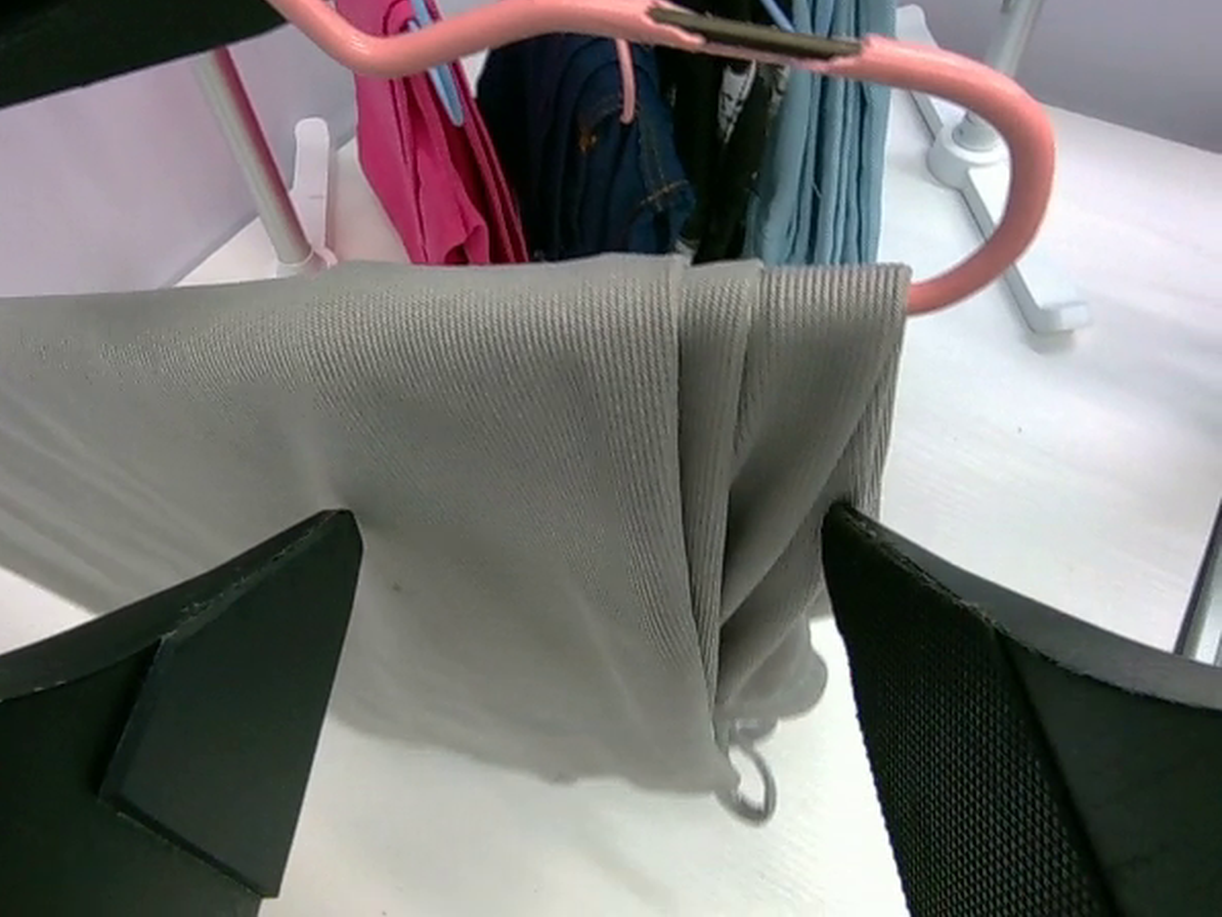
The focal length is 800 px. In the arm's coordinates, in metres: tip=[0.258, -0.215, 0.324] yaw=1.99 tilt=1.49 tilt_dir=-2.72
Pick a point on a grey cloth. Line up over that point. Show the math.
Grey cloth: at (424, 488)
Spot straight below the gripper: (582, 529)
Gap right in the picture ≈ -0.024 m
Gap up in the picture ≈ 0.000 m
Picture right, in the arm's axes = (cos(yaw), sin(yaw)) = (cos(1.99), sin(1.99)) = (-0.407, 0.913)
Picture up, in the arm's axes = (-sin(yaw), cos(yaw)) = (-0.913, -0.407)
Move = gap right × picture right + gap up × picture up = -0.024 × (-0.407, 0.913) + 0.000 × (-0.913, -0.407) = (0.010, -0.022) m
New position = tip + move = (0.258, -0.215) + (0.010, -0.022) = (0.268, -0.237) m
Distance to move = √(0.010² + (-0.022)²) = 0.024 m
Lined up to begin with (within 0.02 m)? 0.024 ≥ 0.02, so no
